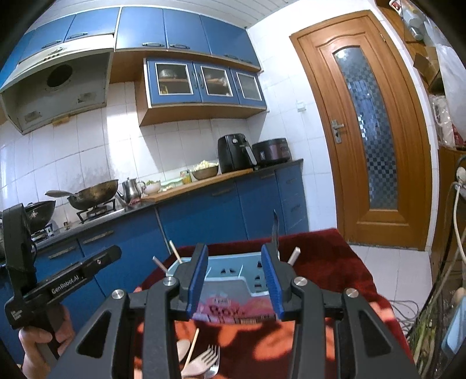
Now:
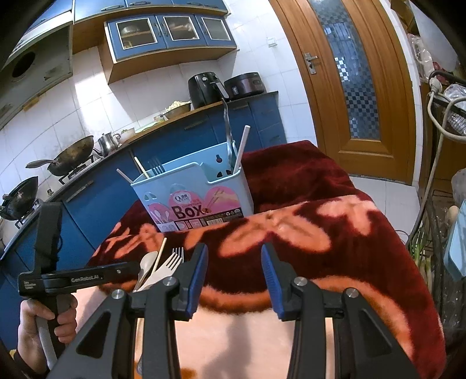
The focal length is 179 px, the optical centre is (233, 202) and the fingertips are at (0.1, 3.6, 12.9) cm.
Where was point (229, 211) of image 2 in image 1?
[264, 316]
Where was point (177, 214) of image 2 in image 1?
[212, 310]
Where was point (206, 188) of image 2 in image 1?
[248, 298]
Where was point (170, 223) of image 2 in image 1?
[203, 314]
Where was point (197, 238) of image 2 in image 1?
[231, 336]
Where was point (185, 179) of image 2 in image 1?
[229, 289]
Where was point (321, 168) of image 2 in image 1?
[350, 274]
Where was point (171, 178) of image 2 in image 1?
[216, 286]
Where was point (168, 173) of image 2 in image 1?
[214, 280]
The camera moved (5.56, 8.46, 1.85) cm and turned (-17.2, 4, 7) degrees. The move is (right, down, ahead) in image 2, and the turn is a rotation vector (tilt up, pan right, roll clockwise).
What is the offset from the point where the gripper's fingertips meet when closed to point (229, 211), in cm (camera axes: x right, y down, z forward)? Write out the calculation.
Match in image 1: (264, 316)
Lens distortion: too large to triangulate
Depth by eye ≈ 27.8 cm
Right of the camera = (x − centre x) × depth / focal length = (229 − 233) × 27.8 / 179 = -0.6 cm
Down from the camera = (y − centre y) × depth / focal length = (211 − 202) × 27.8 / 179 = 1.4 cm
Offset = (right, down, depth) − fingertips = (-0.6, 1.4, 27.8) − (0.1, 3.6, 12.9) = (-0.7, -2.2, 14.9) cm
Between the fingers? no
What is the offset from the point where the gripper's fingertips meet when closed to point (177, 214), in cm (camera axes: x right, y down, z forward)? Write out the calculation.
Match in image 1: (212, 310)
Lens distortion: too large to triangulate
Depth by eye ≈ 28.6 cm
Right of the camera ≈ -9.3 cm
Down from the camera ≈ 1.9 cm
Offset = (right, down, depth) − fingertips = (-9.3, 1.9, 28.6) − (0.1, 3.6, 12.9) = (-9.4, -1.7, 15.7) cm
Between the fingers? no
